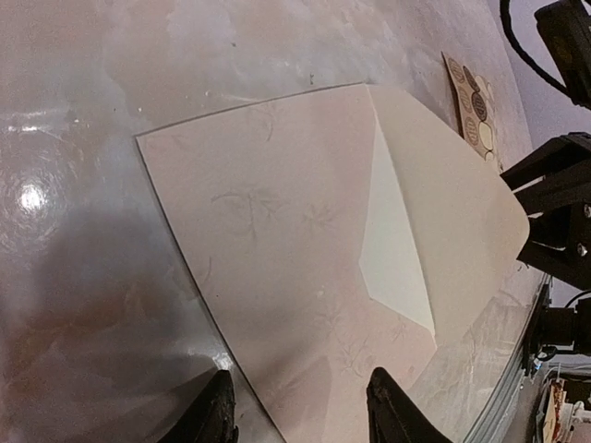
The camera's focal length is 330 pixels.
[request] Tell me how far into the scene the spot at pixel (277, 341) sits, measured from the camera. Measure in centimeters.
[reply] Maybe 11.0 cm.
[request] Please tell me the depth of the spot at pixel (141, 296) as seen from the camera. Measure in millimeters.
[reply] Depth: 83 mm.
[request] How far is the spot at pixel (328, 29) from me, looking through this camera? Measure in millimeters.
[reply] The depth is 140 mm.
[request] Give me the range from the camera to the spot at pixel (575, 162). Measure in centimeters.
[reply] About 12.7 cm from the camera.
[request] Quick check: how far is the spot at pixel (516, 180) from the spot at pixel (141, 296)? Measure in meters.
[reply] It's about 0.175 m.
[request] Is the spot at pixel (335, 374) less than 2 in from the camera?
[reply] no
